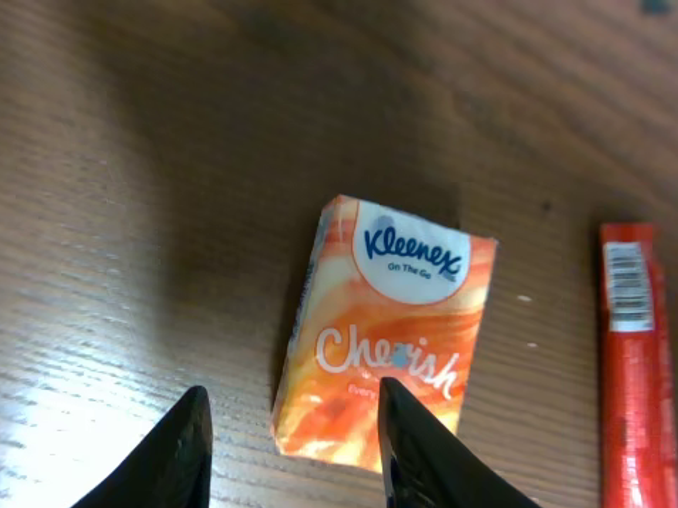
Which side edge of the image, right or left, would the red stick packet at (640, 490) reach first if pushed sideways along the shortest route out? right
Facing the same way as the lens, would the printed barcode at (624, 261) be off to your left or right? right
